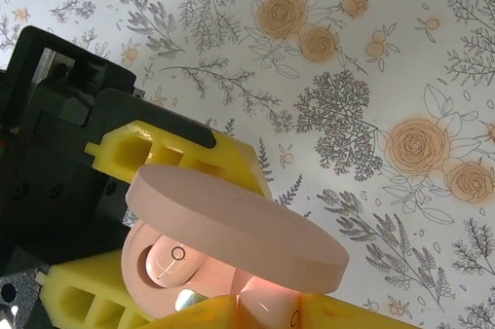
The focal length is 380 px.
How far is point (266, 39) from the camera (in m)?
0.305
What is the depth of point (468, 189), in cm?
25.1
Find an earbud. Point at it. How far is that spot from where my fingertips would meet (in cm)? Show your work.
Where the fingertips would meet: pixel (268, 311), depth ~ 9.3 cm
Earbud: pixel (173, 262), depth ~ 11.1 cm
Ahead = object depth - fingertip depth = 11.1 - 9.3 = 1.8 cm
Right of the fingertips ~ -2.7 cm
Down from the fingertips ~ -0.8 cm
Total distance = sqrt(ahead**2 + right**2 + down**2) = sqrt(1.8**2 + (-2.7)**2 + (-0.8)**2) = 3.3 cm
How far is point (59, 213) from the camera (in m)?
0.141
